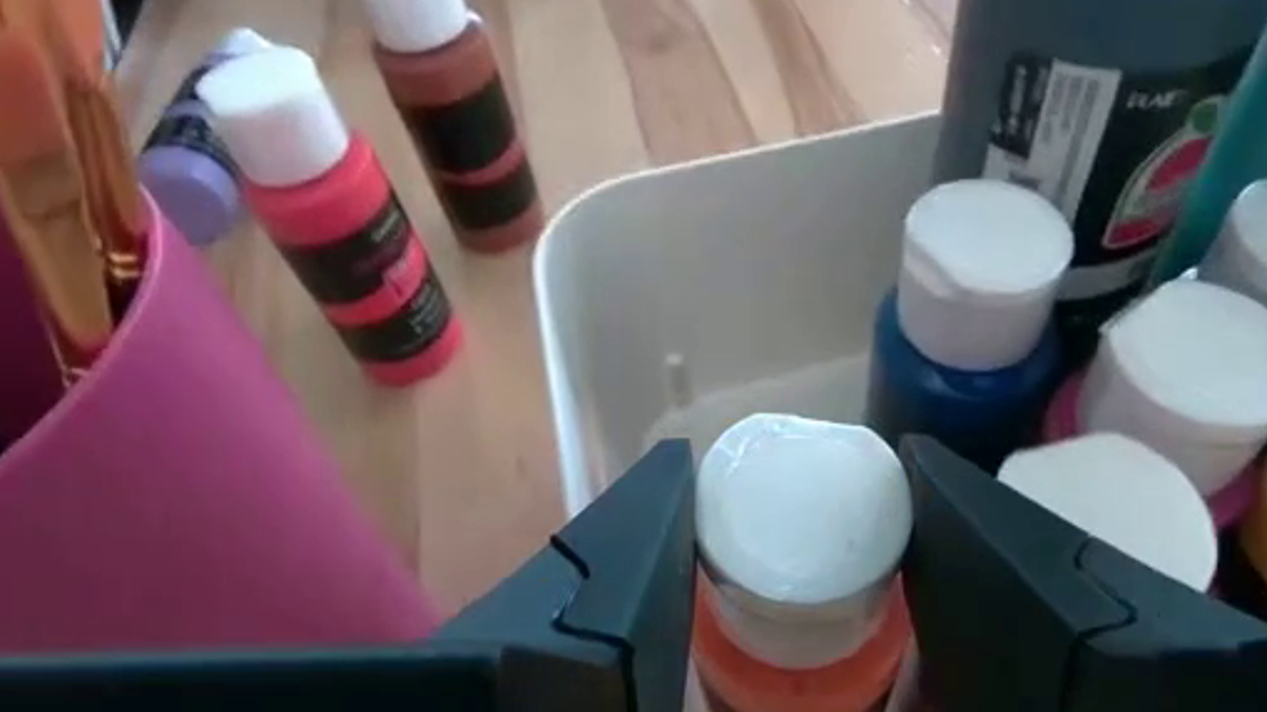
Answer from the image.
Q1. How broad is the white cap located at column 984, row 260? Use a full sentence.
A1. To grasp the white cap located at column 984, row 260, the gripper must open about 2.4 cm.

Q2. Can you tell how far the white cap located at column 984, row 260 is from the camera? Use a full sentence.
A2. The camera is separated from the white cap located at column 984, row 260 by 12.8 cm.

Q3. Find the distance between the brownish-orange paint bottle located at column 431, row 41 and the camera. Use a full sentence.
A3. Relative to the camera, the brownish-orange paint bottle located at column 431, row 41 sits at a depth of 22.7 cm.

